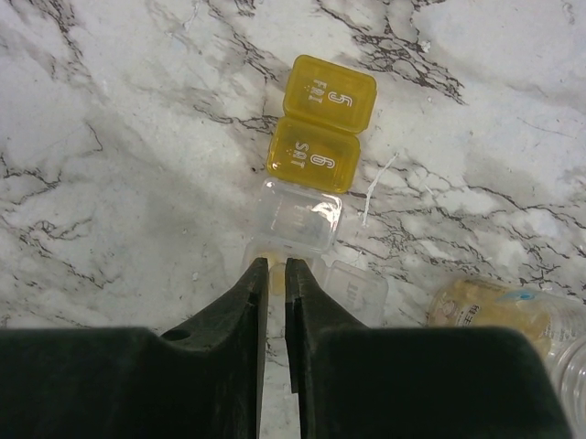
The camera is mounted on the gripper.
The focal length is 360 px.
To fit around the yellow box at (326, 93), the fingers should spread 3 cm.
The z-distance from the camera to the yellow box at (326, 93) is 16 cm.
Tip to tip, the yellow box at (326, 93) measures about 4 cm.
